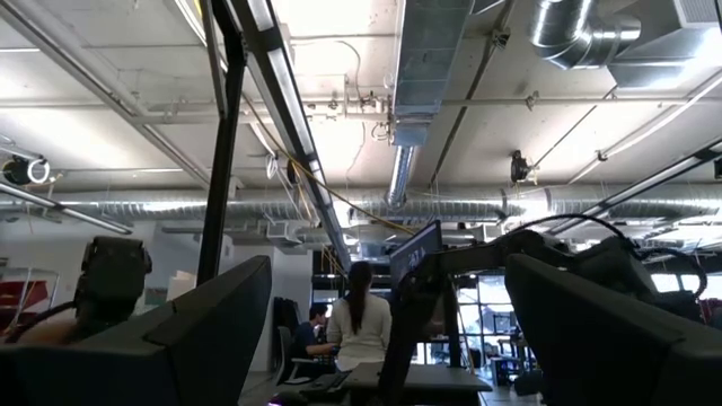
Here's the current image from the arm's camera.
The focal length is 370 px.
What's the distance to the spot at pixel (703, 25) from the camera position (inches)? 60.9 inches.
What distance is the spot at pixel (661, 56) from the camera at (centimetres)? 174.2 centimetres.
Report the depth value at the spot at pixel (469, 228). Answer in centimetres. 475.4 centimetres.
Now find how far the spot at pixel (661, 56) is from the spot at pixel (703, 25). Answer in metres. 0.202 metres.
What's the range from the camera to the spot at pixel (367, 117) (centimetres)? 266.0 centimetres.
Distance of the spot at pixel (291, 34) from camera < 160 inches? Yes.
